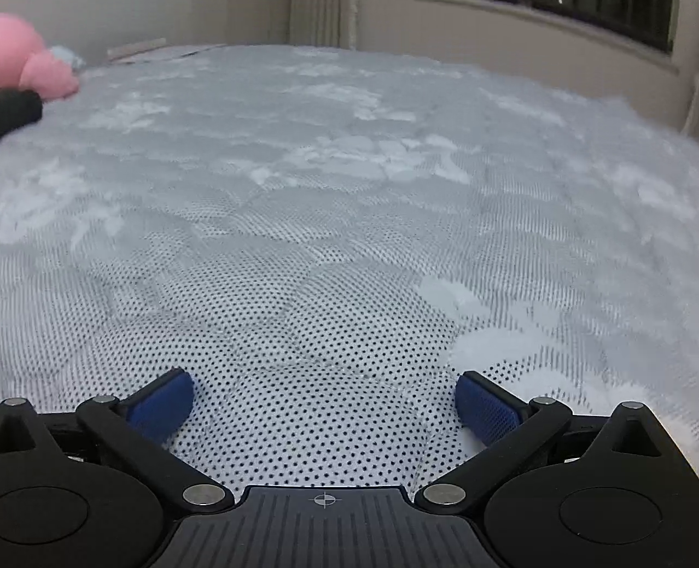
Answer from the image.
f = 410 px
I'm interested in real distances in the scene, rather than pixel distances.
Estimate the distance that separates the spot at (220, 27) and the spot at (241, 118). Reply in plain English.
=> As the crow flies, the spot at (220, 27) to the spot at (241, 118) is 130.6 cm.
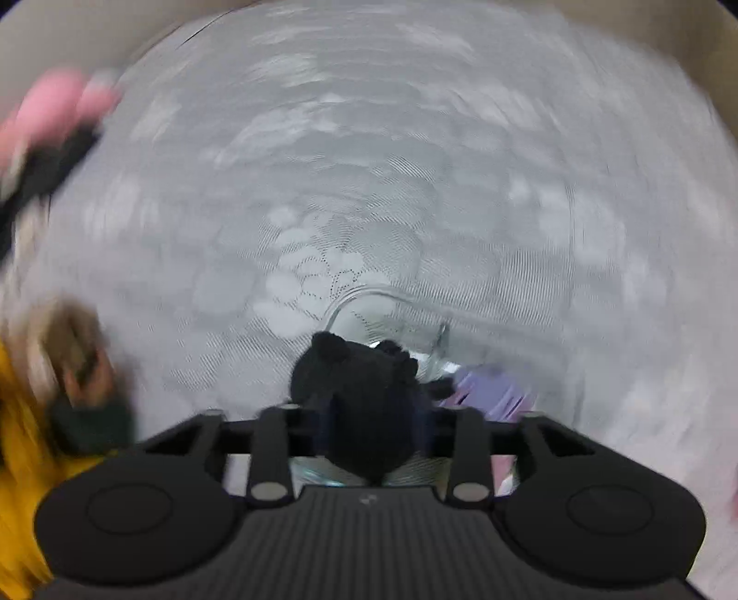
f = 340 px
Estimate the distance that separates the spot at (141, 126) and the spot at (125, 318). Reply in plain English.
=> As the crow flies, the spot at (141, 126) to the spot at (125, 318) is 46.5 cm.
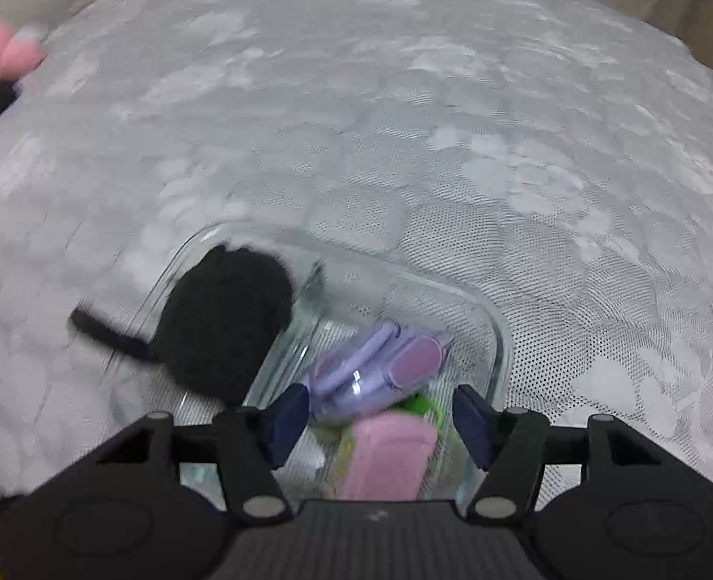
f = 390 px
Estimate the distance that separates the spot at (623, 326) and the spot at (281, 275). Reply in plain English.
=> As the crow flies, the spot at (623, 326) to the spot at (281, 275) is 24.1 cm.
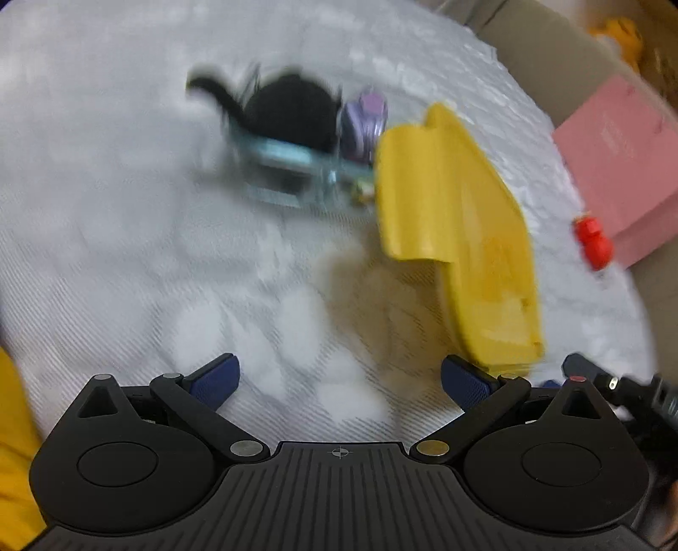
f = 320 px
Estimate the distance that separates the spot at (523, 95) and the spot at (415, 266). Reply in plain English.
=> As the crow flies, the spot at (523, 95) to the spot at (415, 266) is 80.9 cm.
